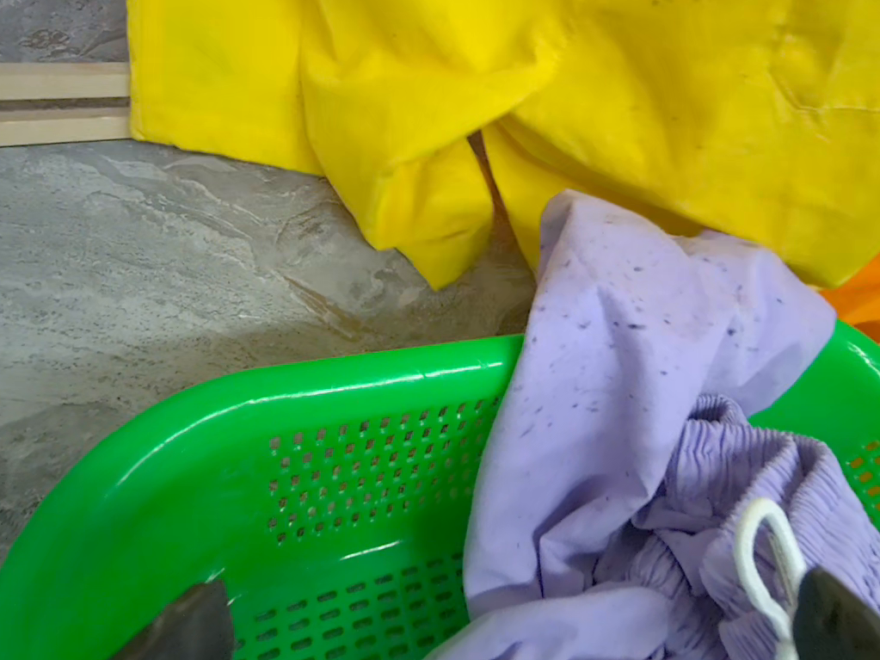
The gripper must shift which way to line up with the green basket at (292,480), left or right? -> Left, that's it.
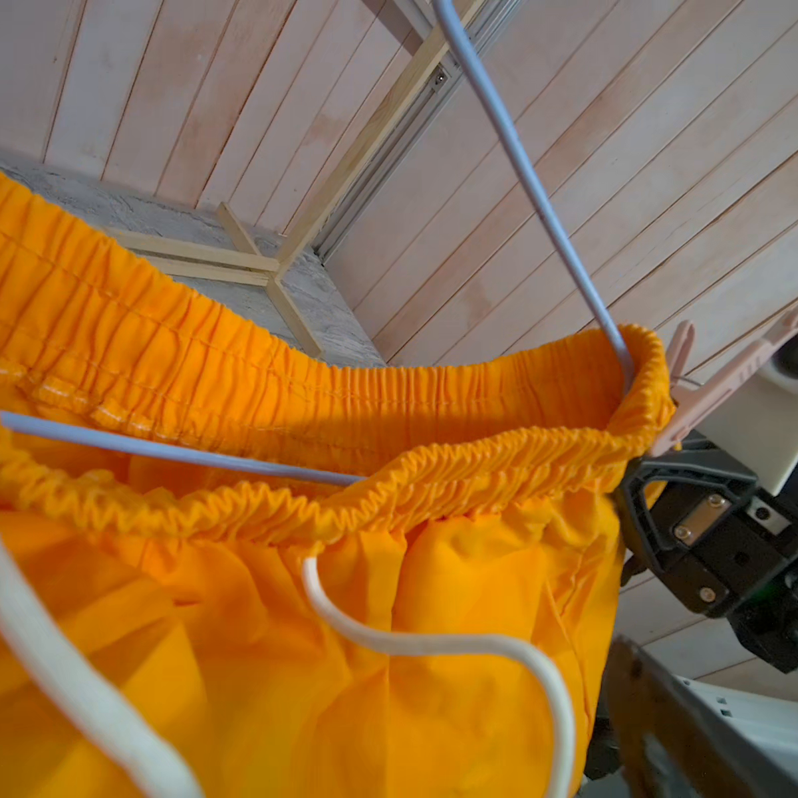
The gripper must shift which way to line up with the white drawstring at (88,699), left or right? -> Left, that's it.
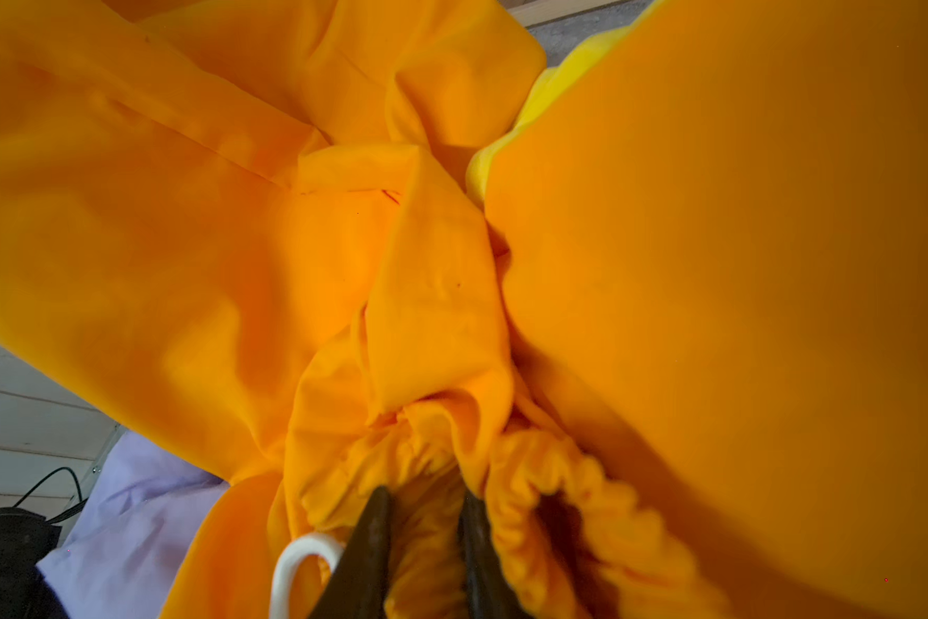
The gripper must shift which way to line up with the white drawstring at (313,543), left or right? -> Left, that's it.
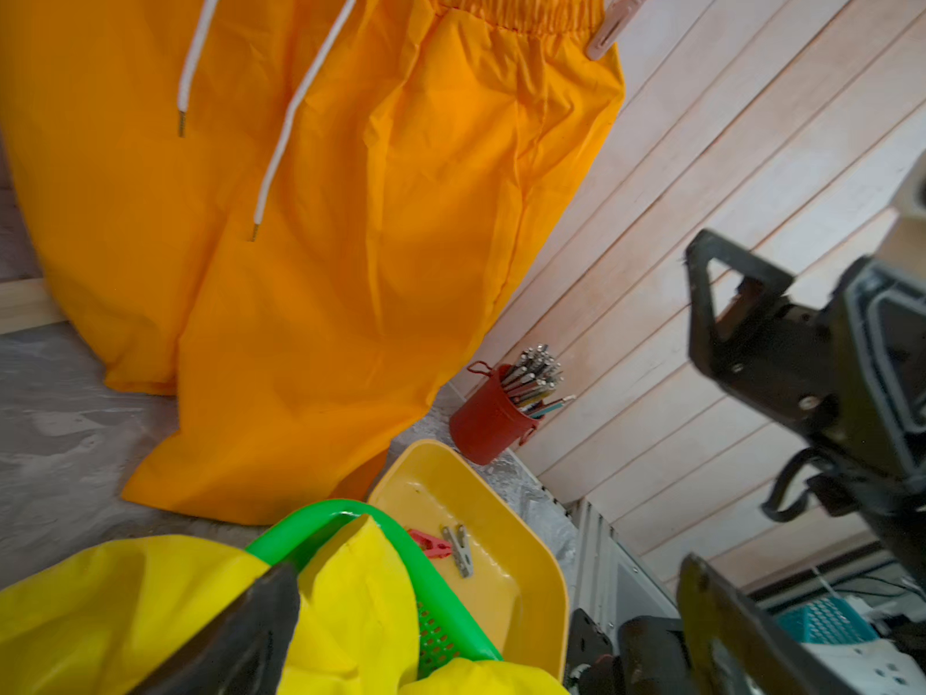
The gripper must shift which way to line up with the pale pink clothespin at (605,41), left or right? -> Right, that's it.
